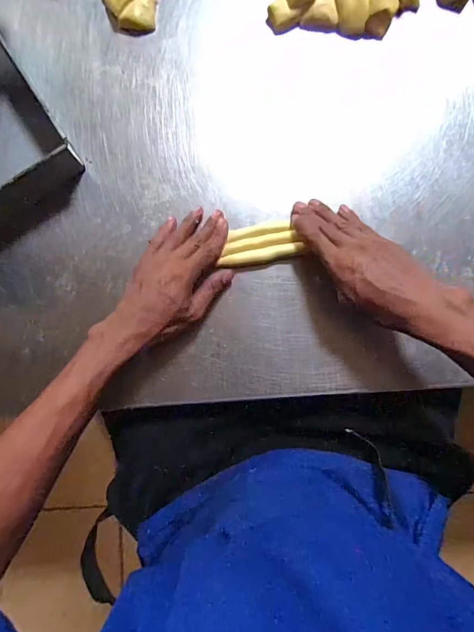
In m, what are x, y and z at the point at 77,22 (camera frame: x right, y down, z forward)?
(-0.213, -0.393, 0.466)

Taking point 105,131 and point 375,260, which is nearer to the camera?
point 375,260

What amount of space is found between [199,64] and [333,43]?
0.567ft

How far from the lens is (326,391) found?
41.7 cm

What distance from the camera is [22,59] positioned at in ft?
1.49

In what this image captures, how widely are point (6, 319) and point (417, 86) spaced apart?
0.57 m

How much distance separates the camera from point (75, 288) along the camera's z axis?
0.44 meters

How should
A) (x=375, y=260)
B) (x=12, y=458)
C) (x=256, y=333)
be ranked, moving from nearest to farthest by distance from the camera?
1. (x=12, y=458)
2. (x=375, y=260)
3. (x=256, y=333)

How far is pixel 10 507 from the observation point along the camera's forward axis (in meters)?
0.29

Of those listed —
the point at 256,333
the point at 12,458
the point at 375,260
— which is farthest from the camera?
the point at 256,333

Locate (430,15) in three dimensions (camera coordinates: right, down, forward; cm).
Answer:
(24.5, -38.3, 46.3)

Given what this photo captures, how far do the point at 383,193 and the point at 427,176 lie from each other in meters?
0.06

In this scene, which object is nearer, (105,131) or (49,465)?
(49,465)

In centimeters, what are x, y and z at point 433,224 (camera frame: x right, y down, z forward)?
(23.0, -10.8, 43.8)

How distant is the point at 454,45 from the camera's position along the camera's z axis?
0.46 metres

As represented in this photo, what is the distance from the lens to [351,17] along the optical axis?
1.457ft

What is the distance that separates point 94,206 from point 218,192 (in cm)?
15.3

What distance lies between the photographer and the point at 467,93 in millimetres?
455

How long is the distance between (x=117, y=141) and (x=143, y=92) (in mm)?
73

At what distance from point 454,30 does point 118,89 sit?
43.3 centimetres

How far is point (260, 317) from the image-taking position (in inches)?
16.78

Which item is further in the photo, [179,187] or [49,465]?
[179,187]

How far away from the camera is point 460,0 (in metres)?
0.46
